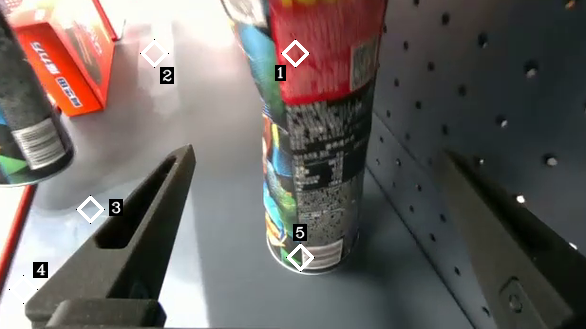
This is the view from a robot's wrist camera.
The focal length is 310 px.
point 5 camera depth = 193 millimetres
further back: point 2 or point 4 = point 2
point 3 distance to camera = 267 millimetres
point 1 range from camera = 107 millimetres
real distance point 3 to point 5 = 194 millimetres
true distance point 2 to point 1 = 399 millimetres
